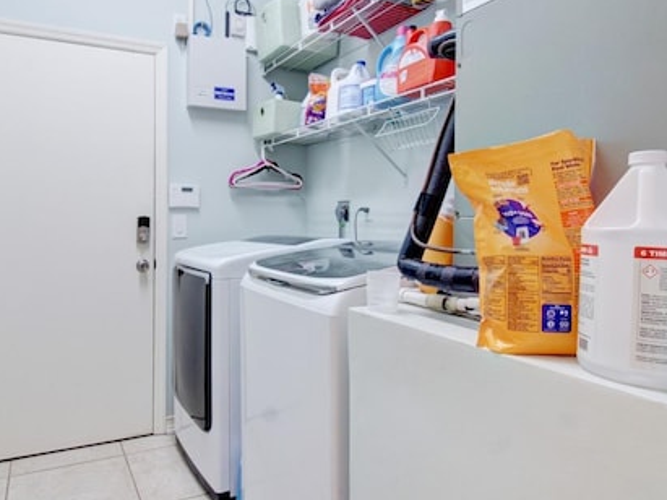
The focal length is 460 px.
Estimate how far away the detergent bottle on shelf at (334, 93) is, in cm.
222.5
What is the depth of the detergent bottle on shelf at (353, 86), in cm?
211.9
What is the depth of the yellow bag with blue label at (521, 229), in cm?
67.9
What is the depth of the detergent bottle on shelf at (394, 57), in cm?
184.3
